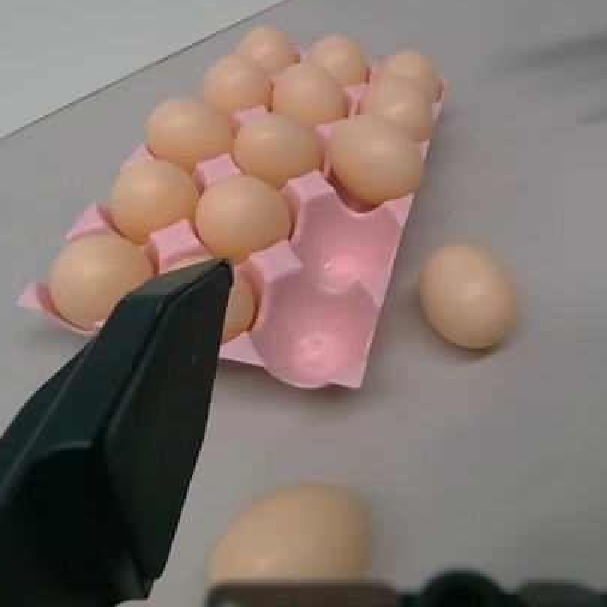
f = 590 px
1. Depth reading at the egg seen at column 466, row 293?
About 23 centimeters.
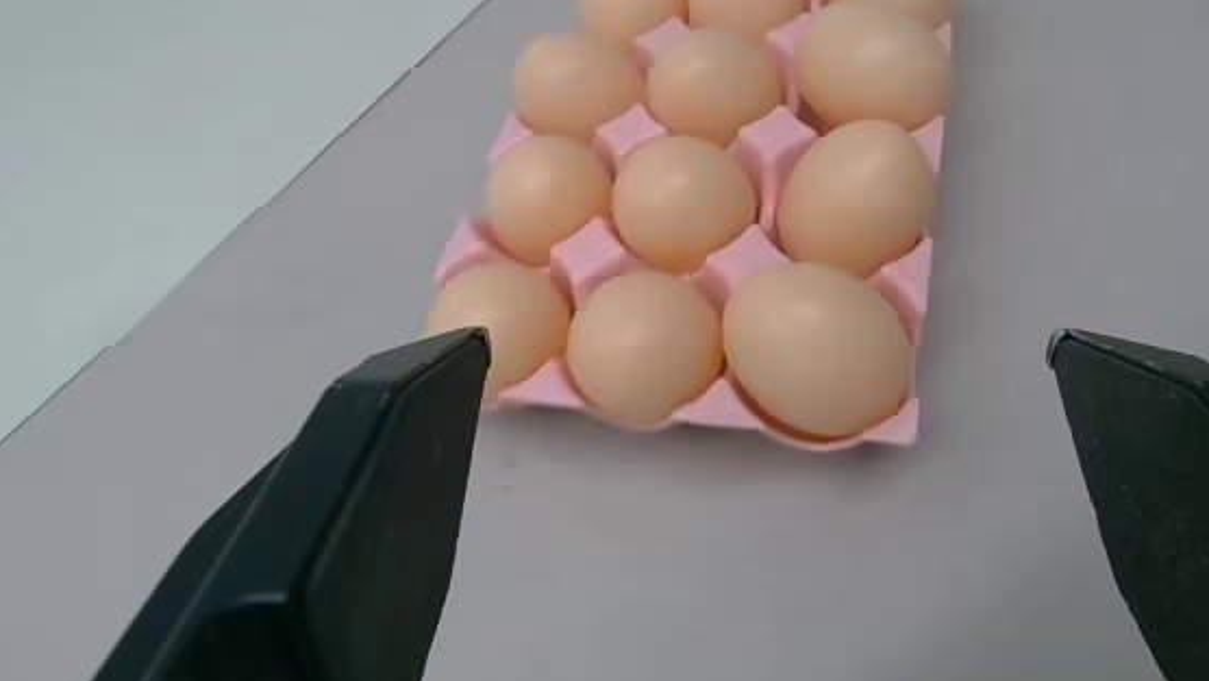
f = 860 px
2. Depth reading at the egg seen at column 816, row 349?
About 19 centimeters.
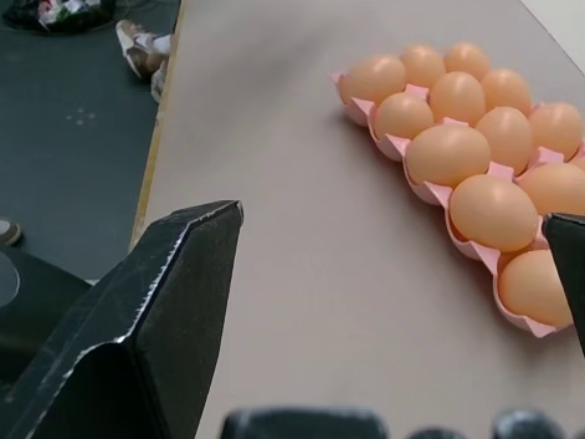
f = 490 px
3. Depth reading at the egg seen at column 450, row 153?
About 27 centimeters.
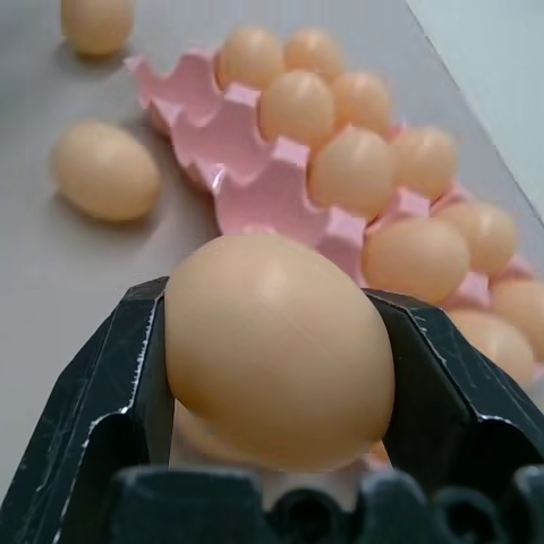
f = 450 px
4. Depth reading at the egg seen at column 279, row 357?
About 7 centimeters.
